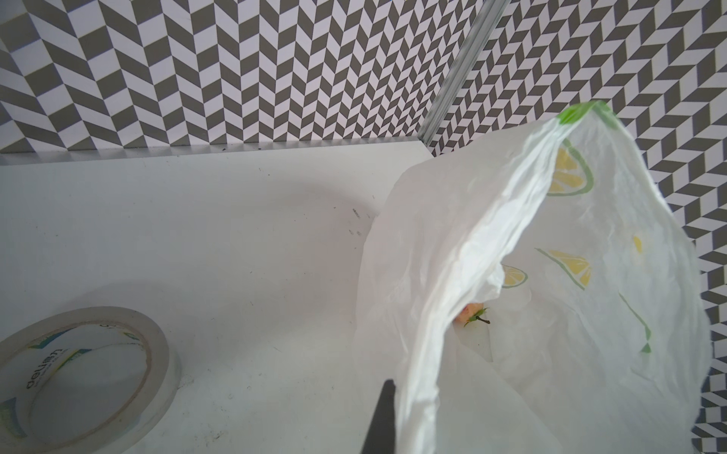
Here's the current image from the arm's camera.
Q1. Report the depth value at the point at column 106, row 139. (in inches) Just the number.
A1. 12.6

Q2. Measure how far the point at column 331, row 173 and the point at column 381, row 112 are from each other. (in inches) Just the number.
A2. 7.8

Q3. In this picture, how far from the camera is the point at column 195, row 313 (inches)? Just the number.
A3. 10.6

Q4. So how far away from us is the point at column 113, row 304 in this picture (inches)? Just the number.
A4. 9.7

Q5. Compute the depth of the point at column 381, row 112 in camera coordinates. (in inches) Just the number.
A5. 21.8

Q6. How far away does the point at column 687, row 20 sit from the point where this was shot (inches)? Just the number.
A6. 14.2

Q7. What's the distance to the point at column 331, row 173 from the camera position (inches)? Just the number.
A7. 18.1

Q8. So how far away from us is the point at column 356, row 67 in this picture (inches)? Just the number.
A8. 17.4

